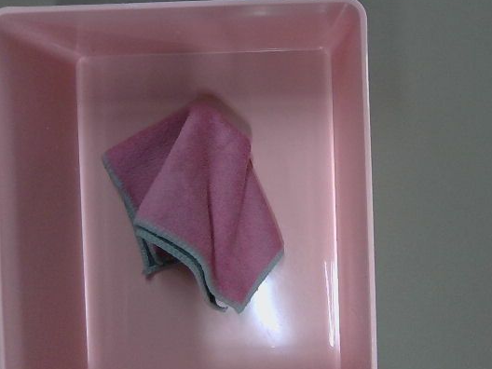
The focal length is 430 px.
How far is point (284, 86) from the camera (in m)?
0.377
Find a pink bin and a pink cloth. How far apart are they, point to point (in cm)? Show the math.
Pink bin: at (80, 76), depth ≈ 37.5 cm
Pink cloth: at (182, 174), depth ≈ 32.7 cm
Difference in the image plane ≈ 13.0 cm
Depth difference = 37.5 − 32.7 = 4.8 cm
Distance = √(difference in the image plane² + depth difference²) = √(13.0² + 4.8²) = 13.9 cm
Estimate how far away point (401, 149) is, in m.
0.380
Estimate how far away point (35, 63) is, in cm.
32.1
